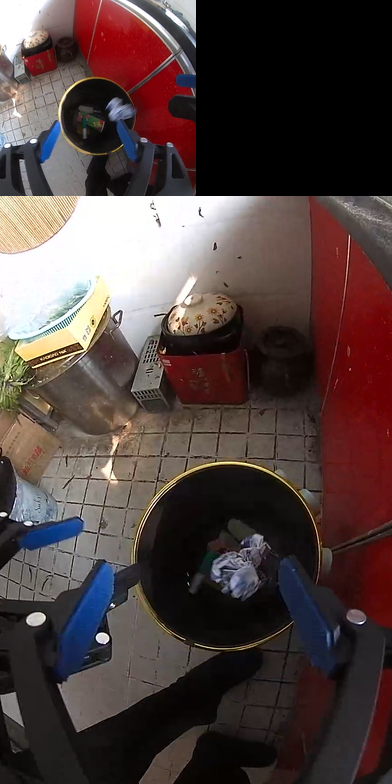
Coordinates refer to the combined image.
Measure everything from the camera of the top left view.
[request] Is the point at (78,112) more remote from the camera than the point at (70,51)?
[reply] no
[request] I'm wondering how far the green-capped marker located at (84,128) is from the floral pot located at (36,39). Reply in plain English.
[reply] I'd say 68.5 centimetres.
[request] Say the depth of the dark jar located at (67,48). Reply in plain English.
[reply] It's about 72.7 centimetres away.
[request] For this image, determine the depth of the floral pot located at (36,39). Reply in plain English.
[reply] That's 51.4 centimetres.
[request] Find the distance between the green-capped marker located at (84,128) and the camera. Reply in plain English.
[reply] I'd say 44.3 centimetres.
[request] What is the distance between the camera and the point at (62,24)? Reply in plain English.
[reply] Approximately 65.2 centimetres.
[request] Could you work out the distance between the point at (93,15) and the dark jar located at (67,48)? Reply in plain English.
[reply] Approximately 41.6 centimetres.
